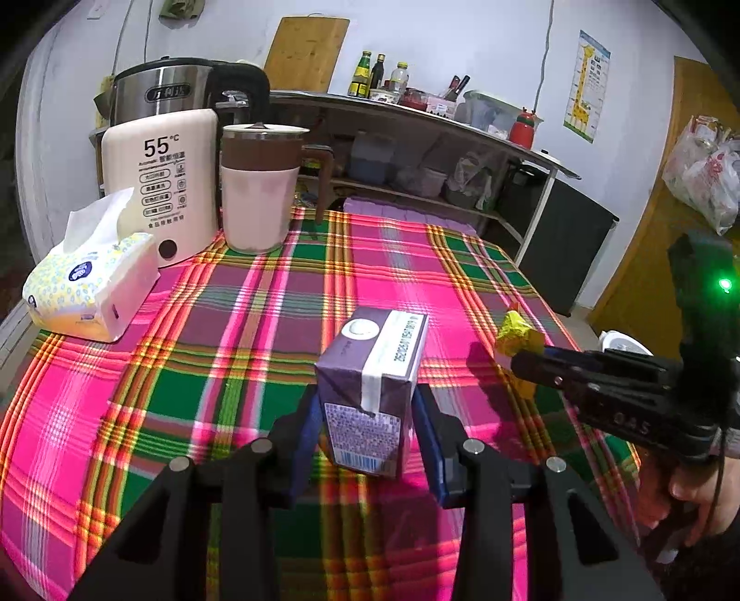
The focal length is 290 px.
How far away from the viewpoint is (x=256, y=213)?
0.256 metres

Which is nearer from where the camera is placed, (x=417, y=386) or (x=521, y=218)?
(x=417, y=386)

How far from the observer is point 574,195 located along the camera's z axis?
0.992m

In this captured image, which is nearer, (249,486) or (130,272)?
(249,486)

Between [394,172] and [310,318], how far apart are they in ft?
3.391

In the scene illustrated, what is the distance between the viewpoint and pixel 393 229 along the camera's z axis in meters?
0.391

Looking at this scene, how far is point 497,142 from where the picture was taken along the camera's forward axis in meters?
0.704

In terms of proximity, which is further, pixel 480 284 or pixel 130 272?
pixel 480 284

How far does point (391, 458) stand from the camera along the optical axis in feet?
0.389

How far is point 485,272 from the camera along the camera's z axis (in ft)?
1.178

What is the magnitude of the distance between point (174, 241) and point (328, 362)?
0.801 ft

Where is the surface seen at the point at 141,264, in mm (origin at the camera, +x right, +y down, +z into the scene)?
(-192, -46, 185)

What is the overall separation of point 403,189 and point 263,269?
0.959 metres

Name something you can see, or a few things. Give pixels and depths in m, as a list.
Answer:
- plaid bench (259, 324): 0.210 m
- purple drink carton (370, 379): 0.099 m

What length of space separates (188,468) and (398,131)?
4.168 ft

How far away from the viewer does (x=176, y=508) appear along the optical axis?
0.151 feet

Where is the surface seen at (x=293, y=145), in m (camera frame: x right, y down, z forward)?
(-0.069, -0.165, 0.231)

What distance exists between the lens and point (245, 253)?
11.26 inches
